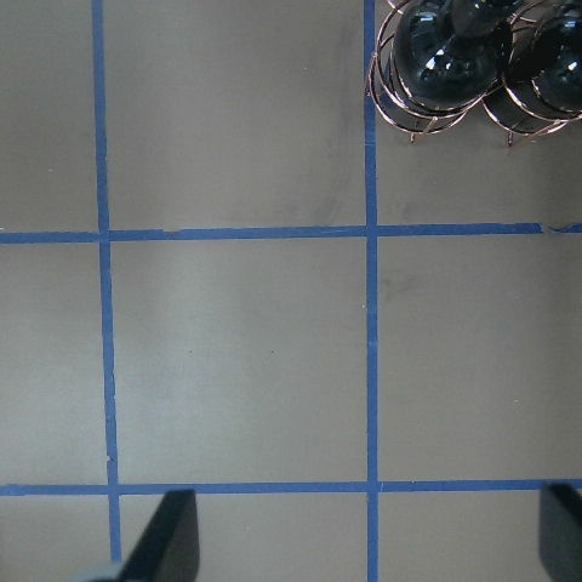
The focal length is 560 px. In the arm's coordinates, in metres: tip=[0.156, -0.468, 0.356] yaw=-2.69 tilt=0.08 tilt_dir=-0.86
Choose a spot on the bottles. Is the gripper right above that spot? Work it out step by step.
Bottles: pixel (449, 47)
Spot straight below the gripper: (345, 347)
Gap right in the image ≈ 0.059 m
Gap up in the image ≈ 0.193 m
Image right, in the arm's axes = (cos(yaw), sin(yaw)) = (cos(-2.69), sin(-2.69)) = (-0.900, -0.436)
Image up, in the arm's axes = (-sin(yaw), cos(yaw)) = (0.436, -0.900)
Move = gap right × image right + gap up × image up = 0.059 × (-0.900, -0.436) + 0.193 × (0.436, -0.900) = (0.031, -0.199) m
New position = tip + move = (0.156, -0.468) + (0.031, -0.199) = (0.187, -0.667) m
Length of the move = √(0.031² + (-0.199)²) = 0.201 m
Lined up (within 0.02 m)? 0.201 ≥ 0.02, so no
